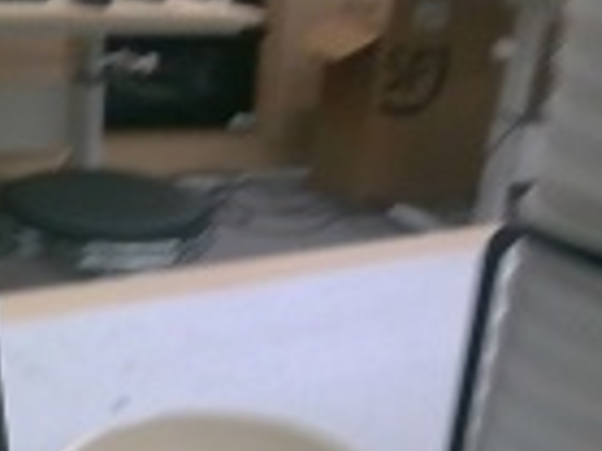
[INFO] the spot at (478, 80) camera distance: 285.4 cm
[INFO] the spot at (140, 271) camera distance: 124.9 cm
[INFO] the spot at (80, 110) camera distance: 205.5 cm
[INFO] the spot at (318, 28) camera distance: 296.5 cm
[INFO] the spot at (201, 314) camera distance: 49.0 cm
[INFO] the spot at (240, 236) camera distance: 251.5 cm
